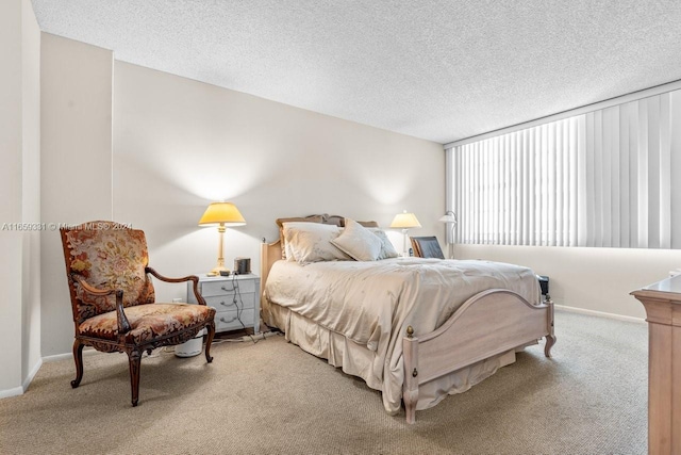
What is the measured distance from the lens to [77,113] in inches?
107

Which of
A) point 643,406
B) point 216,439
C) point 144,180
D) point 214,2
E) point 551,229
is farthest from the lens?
point 551,229

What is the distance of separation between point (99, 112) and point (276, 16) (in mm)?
1751

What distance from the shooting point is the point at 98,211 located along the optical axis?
2.79m

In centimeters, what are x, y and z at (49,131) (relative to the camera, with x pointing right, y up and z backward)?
(-234, 77, -261)

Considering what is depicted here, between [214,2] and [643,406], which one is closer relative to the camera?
[643,406]

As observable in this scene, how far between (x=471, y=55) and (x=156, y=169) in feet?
10.3

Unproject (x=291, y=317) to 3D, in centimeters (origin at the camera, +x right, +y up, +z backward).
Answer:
(-47, -85, -308)

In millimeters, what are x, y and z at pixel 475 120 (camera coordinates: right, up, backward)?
(1918, 1516, -4633)

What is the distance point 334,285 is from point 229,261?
1614mm

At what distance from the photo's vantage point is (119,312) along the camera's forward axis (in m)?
1.93

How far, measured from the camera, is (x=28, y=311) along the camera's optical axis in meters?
2.29

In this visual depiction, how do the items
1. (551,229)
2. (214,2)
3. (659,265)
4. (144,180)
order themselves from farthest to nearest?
(551,229) > (659,265) > (144,180) > (214,2)

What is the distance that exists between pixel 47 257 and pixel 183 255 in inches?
40.6

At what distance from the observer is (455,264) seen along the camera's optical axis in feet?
8.68

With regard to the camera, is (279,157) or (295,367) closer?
(295,367)

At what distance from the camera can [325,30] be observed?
2570 millimetres

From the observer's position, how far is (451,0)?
2.23m

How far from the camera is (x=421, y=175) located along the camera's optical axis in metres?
5.54

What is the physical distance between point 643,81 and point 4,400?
6022 millimetres

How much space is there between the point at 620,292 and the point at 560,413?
9.81ft

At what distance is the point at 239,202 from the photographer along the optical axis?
3.67m
